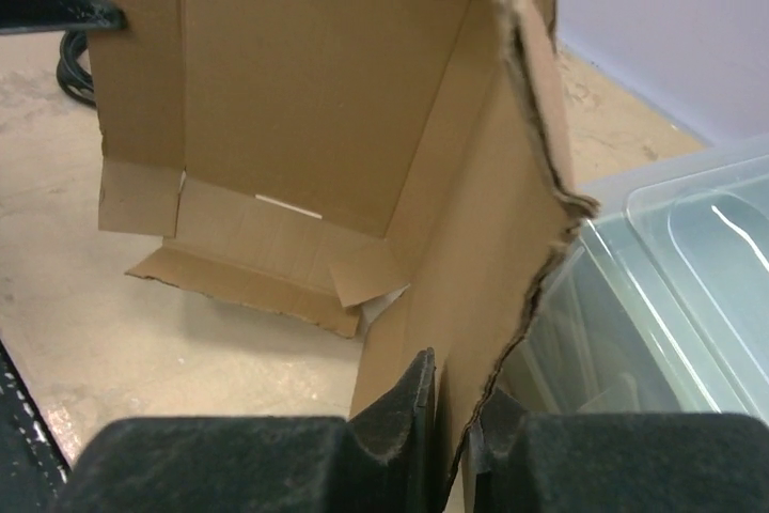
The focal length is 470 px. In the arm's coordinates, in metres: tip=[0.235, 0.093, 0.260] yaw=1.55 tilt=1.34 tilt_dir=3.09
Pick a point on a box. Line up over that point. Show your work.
Box: at (719, 296)
Where the gripper would land: (415, 455)
Gap right in the picture ≈ 0.129 m
Gap up in the picture ≈ 0.041 m
Picture right, in the arm's axes = (cos(yaw), sin(yaw)) = (cos(1.55), sin(1.55)) = (0.021, 1.000)
Picture up, in the arm's axes = (-sin(yaw), cos(yaw)) = (-1.000, 0.021)
Move = gap right × picture right + gap up × picture up = 0.129 × (0.021, 1.000) + 0.041 × (-1.000, 0.021) = (-0.038, 0.130) m
Goal = tip + move = (0.235, 0.093) + (-0.038, 0.130) = (0.197, 0.223) m
Length of the move = √((-0.038)² + 0.130²) = 0.135 m
Lined up to begin with (within 0.02 m)? 0.135 ≥ 0.02, so no
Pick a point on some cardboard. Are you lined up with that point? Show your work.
Cardboard: at (335, 144)
Where the gripper would land: (415, 455)
Gap right in the picture ≈ -0.075 m
Gap up in the picture ≈ 0.212 m
Picture right, in the arm's axes = (cos(yaw), sin(yaw)) = (cos(1.55), sin(1.55)) = (0.021, 1.000)
Picture up, in the arm's axes = (-sin(yaw), cos(yaw)) = (-1.000, 0.021)
Move = gap right × picture right + gap up × picture up = -0.075 × (0.021, 1.000) + 0.212 × (-1.000, 0.021) = (-0.214, -0.071) m
Goal = tip + move = (0.235, 0.093) + (-0.214, -0.071) = (0.021, 0.022) m
Length of the move = √((-0.214)² + (-0.071)²) = 0.225 m
Lined up (within 0.02 m)? 0.225 ≥ 0.02, so no
